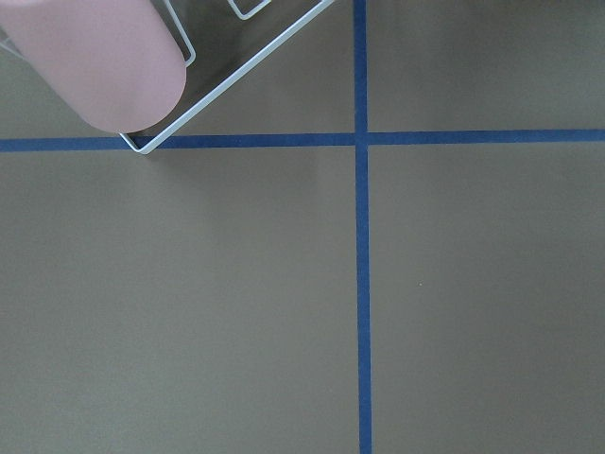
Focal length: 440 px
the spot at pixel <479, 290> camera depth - 13.7 inches.
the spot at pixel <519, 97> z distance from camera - 13.5 inches.
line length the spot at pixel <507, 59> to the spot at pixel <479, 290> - 7.2 inches.
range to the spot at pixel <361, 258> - 13.7 inches.
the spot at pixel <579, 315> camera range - 13.7 inches.
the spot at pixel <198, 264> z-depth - 13.7 inches.
